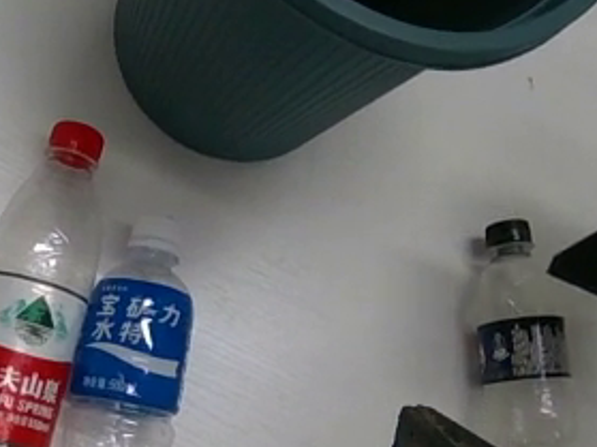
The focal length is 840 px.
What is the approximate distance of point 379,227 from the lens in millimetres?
601

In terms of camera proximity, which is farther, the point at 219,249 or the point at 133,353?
the point at 219,249

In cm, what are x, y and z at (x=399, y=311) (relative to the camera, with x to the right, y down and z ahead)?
(6.8, 6.1, 59.1)

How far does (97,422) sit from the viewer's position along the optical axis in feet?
1.551

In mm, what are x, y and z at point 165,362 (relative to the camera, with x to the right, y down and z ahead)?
(-73, 77, 457)

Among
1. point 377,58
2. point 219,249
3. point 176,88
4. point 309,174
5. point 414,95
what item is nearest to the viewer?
point 377,58

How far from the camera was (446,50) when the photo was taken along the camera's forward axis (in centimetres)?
34.4

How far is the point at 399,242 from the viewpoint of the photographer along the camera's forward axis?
0.604m

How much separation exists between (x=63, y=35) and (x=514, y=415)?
38.8 centimetres

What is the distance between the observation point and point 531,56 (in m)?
0.689

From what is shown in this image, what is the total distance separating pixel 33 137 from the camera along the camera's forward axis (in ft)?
1.706

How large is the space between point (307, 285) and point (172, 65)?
0.178 m

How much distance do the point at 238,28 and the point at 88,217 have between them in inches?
5.89

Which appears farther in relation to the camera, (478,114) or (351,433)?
(478,114)

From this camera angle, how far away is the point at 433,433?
0.422ft

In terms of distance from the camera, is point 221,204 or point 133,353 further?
point 221,204

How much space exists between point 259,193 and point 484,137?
0.186 m

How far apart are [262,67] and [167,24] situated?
6.4cm

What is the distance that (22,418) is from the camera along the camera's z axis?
42.1 centimetres

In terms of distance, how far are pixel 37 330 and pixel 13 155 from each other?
0.133 metres

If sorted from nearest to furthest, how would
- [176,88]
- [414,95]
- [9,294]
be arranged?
[9,294] → [176,88] → [414,95]

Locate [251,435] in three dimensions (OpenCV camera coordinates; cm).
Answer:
(-3.0, 13.6, 52.9)

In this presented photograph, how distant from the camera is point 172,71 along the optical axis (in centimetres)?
47.9
